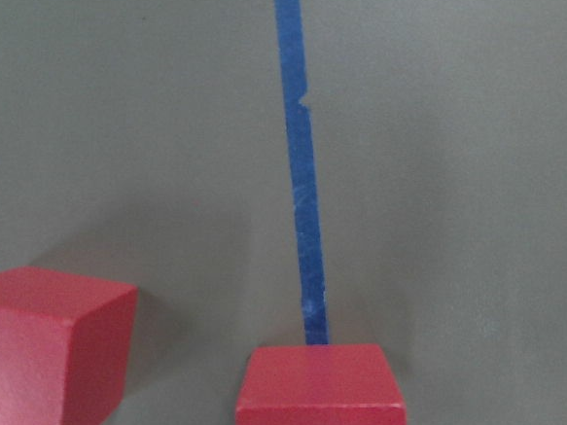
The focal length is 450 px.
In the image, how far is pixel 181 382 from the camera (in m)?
0.188

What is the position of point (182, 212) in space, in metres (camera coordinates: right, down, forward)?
(-0.042, 0.000, 0.184)

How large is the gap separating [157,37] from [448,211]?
0.451 ft

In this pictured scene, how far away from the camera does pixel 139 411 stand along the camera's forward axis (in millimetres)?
189

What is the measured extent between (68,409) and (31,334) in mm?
27

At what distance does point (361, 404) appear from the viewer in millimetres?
130

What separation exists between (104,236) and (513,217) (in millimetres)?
166

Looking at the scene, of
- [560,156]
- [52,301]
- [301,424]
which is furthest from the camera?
[560,156]

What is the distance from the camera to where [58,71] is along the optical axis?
0.184m

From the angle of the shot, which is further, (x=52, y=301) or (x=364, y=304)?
(x=364, y=304)

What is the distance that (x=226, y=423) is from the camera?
0.188 m

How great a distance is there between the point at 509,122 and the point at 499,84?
1.5 cm

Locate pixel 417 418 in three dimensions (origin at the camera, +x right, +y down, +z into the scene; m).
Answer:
(0.055, 0.085, 0.184)

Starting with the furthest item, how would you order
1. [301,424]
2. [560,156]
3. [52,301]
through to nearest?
[560,156]
[52,301]
[301,424]

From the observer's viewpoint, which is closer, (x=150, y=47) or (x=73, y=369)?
(x=73, y=369)

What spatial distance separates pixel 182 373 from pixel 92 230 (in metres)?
0.070

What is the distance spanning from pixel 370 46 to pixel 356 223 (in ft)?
0.233

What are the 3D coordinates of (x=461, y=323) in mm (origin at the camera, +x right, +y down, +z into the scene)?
(72, 45, 182)

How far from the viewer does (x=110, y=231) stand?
0.186 meters

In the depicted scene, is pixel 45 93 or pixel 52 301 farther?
pixel 45 93

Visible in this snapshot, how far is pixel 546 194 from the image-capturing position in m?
0.178

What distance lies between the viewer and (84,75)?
0.602 feet

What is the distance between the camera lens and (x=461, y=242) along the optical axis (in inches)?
7.10
